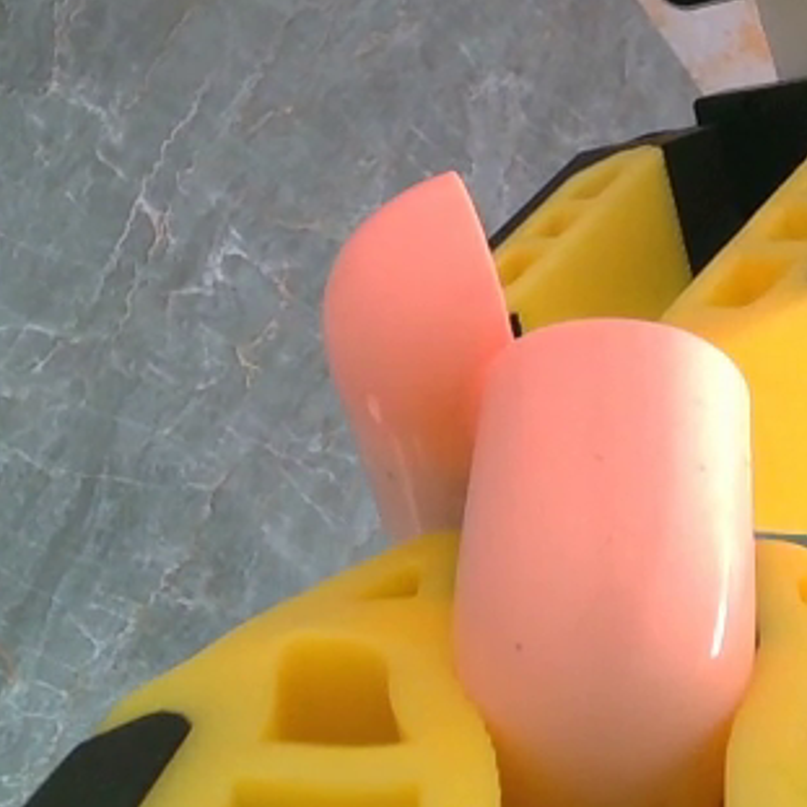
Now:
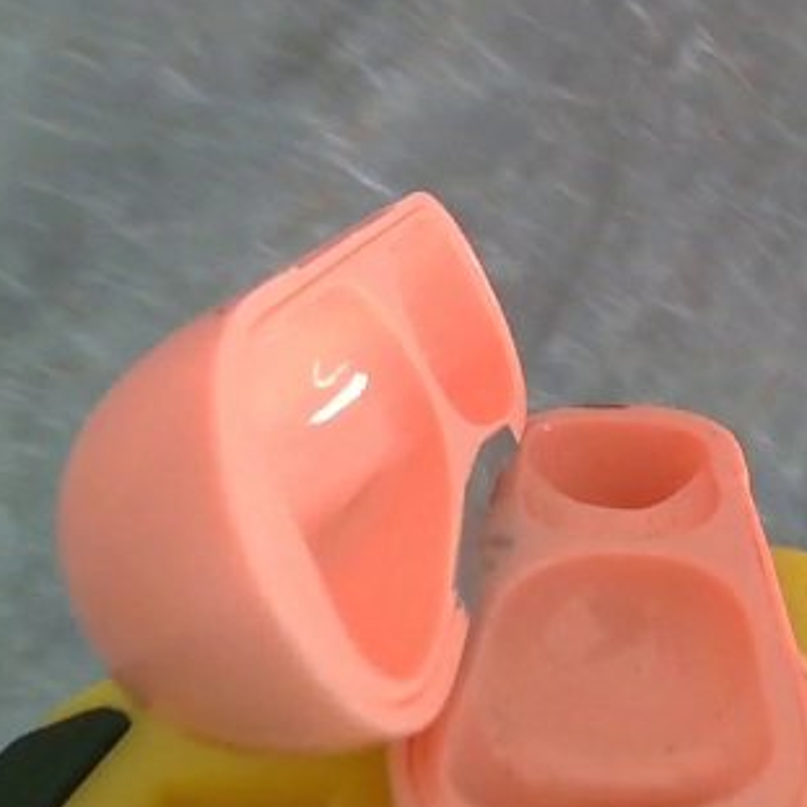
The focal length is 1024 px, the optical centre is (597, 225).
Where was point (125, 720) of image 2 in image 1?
on the gripper
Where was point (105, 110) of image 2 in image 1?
out of view
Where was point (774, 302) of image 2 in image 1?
[317, 564]
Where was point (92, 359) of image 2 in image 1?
out of view
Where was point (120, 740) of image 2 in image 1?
on the gripper
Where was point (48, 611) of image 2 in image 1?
out of view
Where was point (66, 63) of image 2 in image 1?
out of view
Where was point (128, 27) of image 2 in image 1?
out of view
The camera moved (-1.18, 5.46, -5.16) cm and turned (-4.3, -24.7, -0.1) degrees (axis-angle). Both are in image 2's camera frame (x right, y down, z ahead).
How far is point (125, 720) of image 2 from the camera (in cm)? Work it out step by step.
In image 1: it moves with the camera, so can't triangulate
Depth by eye ≈ 6.5 cm
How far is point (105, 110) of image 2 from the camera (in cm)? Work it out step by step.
In image 1: out of view, so can't triangulate
Depth by eye ≈ 31.0 cm
